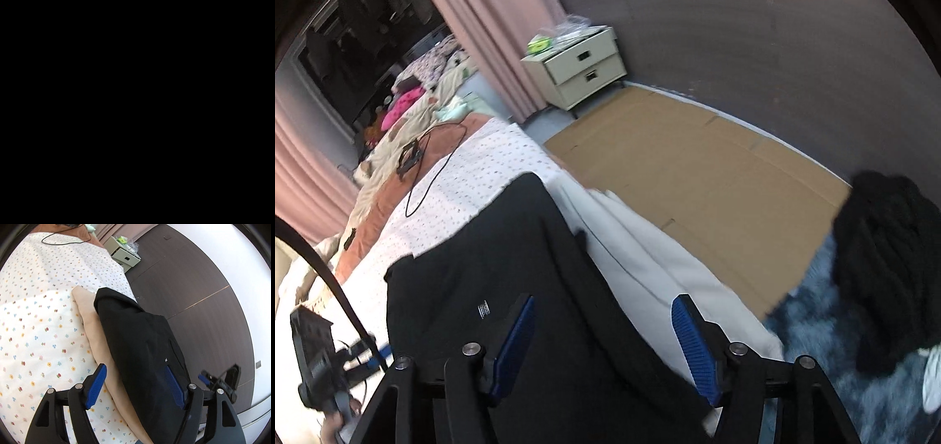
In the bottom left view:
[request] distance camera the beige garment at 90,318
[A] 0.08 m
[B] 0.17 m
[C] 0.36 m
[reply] [B] 0.17 m
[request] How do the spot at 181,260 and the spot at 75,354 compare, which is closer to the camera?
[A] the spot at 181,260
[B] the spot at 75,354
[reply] [B] the spot at 75,354
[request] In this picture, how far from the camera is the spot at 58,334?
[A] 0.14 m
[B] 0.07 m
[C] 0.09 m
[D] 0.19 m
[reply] [A] 0.14 m
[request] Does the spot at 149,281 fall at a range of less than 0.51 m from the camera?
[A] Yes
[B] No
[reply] [B] No
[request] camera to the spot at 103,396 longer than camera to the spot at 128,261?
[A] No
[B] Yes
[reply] [A] No
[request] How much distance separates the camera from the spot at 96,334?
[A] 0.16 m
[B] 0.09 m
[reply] [A] 0.16 m
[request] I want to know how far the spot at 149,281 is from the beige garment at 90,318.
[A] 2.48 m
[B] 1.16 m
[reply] [B] 1.16 m
